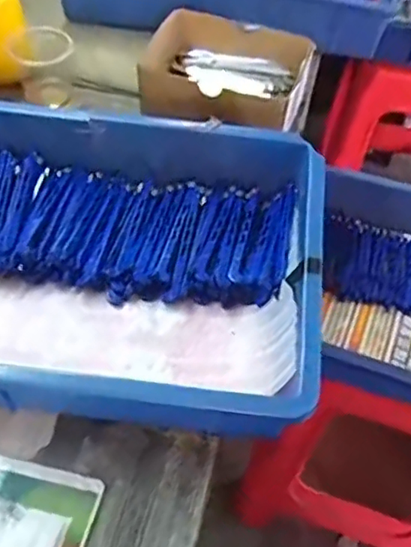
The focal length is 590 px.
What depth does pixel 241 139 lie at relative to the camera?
0.553 meters

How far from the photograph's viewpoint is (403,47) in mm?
1057

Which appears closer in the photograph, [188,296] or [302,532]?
[188,296]

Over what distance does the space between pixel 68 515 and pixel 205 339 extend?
177 mm

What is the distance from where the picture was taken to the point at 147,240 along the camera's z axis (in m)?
0.538

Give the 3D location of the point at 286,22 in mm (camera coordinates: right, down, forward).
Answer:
(96, -292, 735)

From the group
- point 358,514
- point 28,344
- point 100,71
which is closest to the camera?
point 28,344

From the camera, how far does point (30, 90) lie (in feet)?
2.165

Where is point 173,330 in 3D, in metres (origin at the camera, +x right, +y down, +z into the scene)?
(-0.027, 0.050, 0.499)

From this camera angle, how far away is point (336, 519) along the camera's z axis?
85.1cm

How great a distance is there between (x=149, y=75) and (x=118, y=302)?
0.841 ft

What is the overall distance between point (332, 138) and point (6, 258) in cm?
85.0

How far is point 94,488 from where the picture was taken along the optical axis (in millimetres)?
411

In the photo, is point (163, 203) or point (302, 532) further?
point (302, 532)

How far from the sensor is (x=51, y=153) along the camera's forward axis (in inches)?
22.76

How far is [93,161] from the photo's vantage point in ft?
1.895

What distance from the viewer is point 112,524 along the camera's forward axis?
0.397 meters

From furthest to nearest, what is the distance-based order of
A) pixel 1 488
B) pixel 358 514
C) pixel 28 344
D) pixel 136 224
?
pixel 358 514
pixel 136 224
pixel 28 344
pixel 1 488

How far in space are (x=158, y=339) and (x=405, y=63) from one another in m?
0.822

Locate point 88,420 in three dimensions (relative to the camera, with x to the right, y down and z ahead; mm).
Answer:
(-91, 116, 450)

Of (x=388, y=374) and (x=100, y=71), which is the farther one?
(x=100, y=71)

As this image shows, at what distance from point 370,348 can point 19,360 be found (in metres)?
0.411

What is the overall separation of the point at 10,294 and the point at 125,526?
0.223 metres
